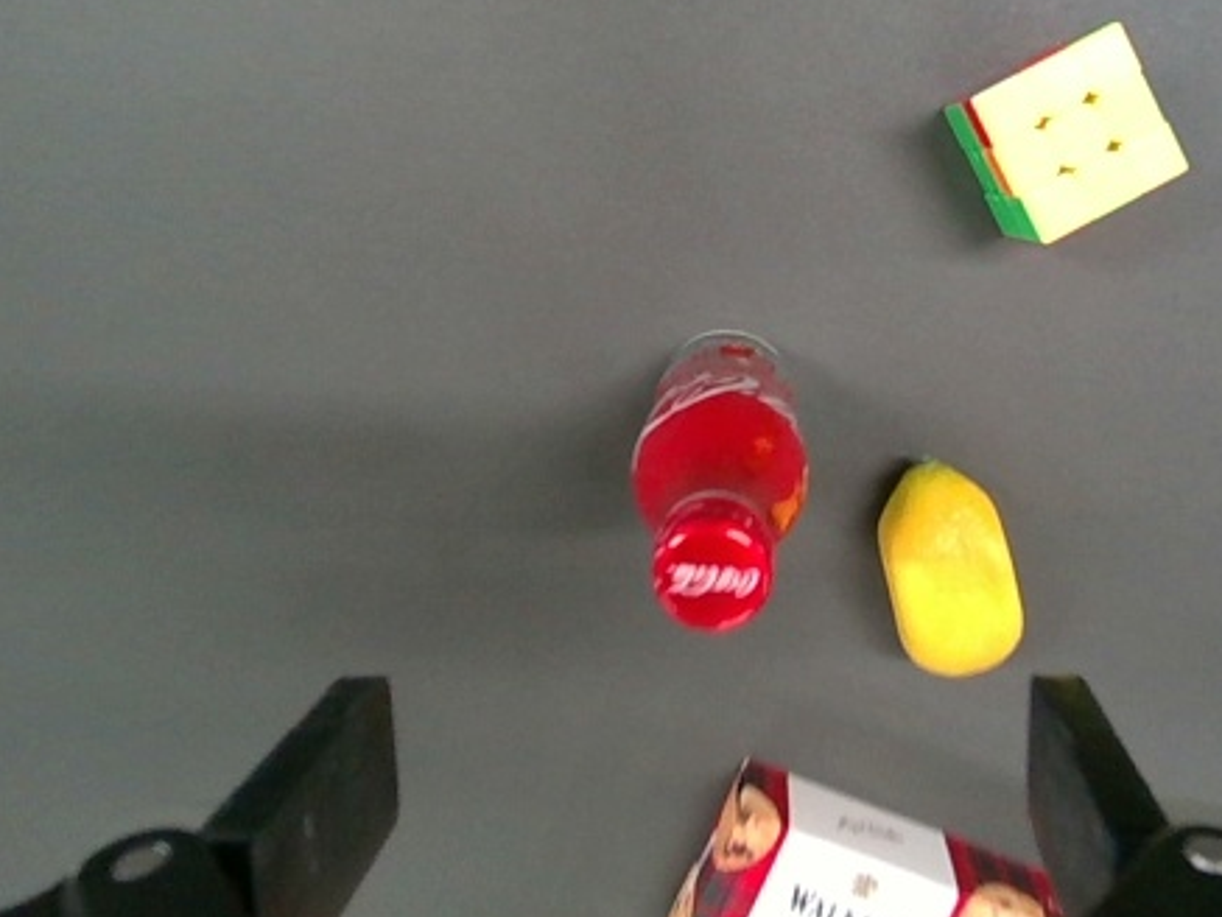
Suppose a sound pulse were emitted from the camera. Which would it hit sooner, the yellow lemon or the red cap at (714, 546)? The red cap.
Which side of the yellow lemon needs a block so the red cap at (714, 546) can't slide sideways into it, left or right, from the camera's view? Left.
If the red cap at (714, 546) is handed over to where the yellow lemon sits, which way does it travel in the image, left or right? Right.
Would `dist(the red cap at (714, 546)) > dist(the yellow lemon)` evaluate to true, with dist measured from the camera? No.
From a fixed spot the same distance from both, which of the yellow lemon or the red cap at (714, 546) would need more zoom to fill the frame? The red cap.
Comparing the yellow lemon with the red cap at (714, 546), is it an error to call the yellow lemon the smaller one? Yes.
